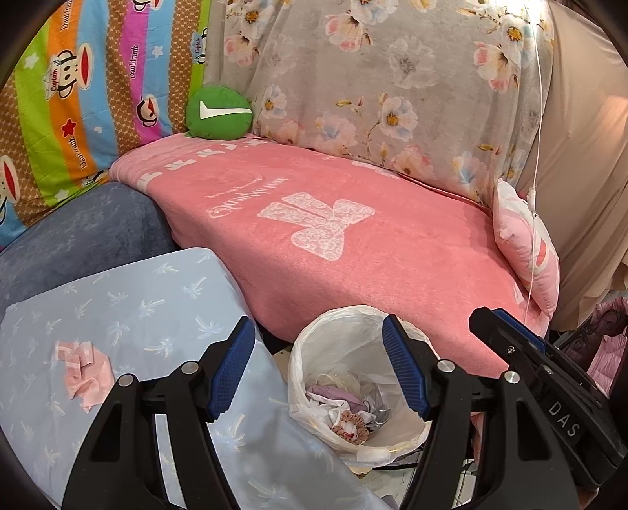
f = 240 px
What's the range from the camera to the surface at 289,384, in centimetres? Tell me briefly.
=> From the lens, the surface at 289,384 is about 28.2 centimetres away.
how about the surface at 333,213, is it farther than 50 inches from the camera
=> No.
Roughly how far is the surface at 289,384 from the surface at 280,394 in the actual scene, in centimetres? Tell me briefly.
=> The surface at 289,384 and the surface at 280,394 are 2.0 centimetres apart.
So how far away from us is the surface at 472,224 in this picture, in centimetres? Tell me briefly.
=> From the viewpoint of this photo, the surface at 472,224 is 68.5 centimetres away.
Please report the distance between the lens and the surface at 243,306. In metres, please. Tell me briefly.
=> The surface at 243,306 has a depth from the camera of 0.406 metres.
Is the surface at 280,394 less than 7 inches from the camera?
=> No.
